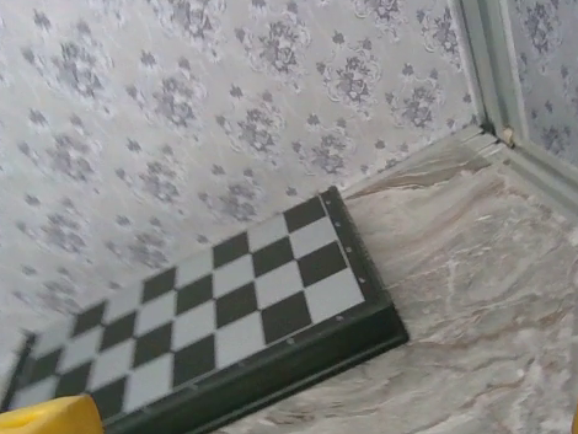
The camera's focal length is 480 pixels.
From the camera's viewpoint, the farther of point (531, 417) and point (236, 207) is point (236, 207).
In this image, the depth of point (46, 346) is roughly 48.8 cm.
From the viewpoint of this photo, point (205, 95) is 49.3 cm away.
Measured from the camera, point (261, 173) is 54.5 cm away.
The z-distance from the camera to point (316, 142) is 54.0 cm.
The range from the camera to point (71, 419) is 8.8 cm.
